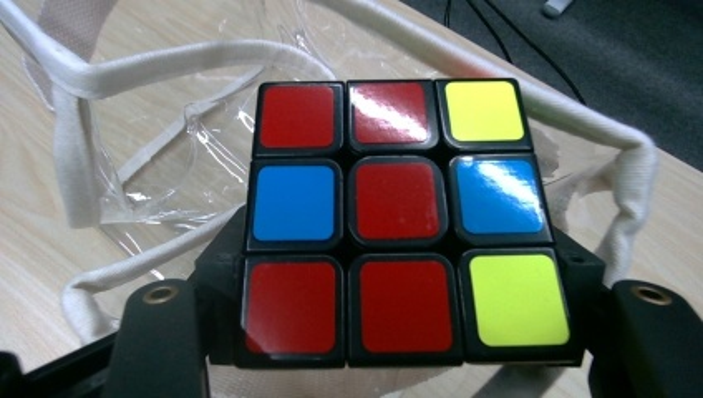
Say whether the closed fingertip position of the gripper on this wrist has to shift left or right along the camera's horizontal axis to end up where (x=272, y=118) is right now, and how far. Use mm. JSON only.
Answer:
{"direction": "left", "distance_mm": 24}

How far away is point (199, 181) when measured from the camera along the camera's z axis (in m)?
0.273

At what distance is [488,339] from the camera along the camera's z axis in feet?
0.174

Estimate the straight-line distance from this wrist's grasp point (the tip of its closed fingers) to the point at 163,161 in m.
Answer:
0.228

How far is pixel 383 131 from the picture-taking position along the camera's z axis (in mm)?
66

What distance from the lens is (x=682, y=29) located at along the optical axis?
141.3 centimetres

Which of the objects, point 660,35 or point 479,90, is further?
point 660,35

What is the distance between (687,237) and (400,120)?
1.146 ft

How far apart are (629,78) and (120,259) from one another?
1613mm

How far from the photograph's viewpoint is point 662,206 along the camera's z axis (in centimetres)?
30.1

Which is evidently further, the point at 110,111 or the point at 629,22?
the point at 629,22

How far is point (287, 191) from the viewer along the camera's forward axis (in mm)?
63

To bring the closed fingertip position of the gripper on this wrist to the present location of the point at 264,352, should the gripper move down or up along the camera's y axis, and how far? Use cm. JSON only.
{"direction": "down", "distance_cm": 1.7}

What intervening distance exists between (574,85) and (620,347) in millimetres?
1447

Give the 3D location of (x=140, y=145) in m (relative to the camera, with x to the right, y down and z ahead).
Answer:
(-0.166, -0.042, 0.282)

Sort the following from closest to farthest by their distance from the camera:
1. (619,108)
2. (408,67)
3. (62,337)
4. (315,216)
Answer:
(315,216) < (62,337) < (408,67) < (619,108)

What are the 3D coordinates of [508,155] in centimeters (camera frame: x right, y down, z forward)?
(2.8, -0.8, 6.3)

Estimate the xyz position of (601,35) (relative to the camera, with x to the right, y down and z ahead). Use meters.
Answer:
(0.951, -0.620, 1.358)

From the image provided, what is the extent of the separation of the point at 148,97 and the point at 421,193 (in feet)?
1.029

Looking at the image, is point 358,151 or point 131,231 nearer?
point 358,151

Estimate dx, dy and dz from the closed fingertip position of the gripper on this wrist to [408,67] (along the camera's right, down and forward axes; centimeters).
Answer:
(4.6, -13.2, 23.1)

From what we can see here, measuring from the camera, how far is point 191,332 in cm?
5.6

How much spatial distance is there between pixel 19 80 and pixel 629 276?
512 millimetres

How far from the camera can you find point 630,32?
1380 mm

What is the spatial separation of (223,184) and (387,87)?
22.9cm

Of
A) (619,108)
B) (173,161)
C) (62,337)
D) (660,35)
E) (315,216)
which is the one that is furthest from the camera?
(660,35)

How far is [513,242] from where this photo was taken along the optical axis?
0.058 m
